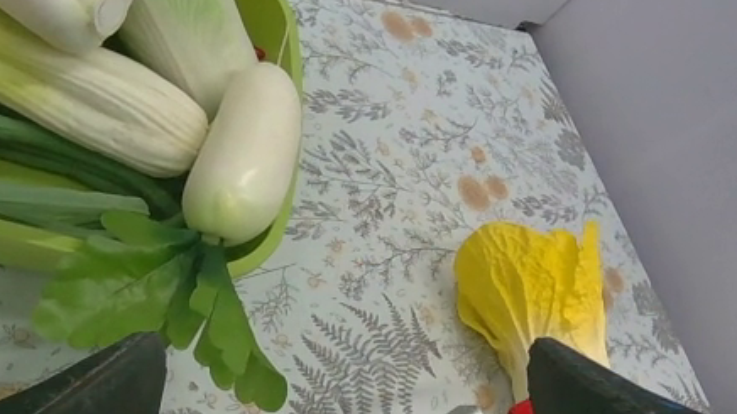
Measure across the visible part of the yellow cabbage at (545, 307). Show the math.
True size ~ 11.2 cm
Edge pixels: (460, 315), (602, 302)
Size in the image = sqrt((602 - 460)**2 + (315 - 302)**2) = 143 px
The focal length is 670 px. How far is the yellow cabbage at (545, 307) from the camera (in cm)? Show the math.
Distance = focal length * true size / size in the image = 670 * 11.2 / 143 = 52.5 cm
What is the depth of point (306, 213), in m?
0.52
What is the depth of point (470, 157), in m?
0.67
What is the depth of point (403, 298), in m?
0.54
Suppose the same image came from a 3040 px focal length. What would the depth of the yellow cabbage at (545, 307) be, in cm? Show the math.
Distance = focal length * true size / size in the image = 3040 * 11.2 / 143 = 238.1 cm
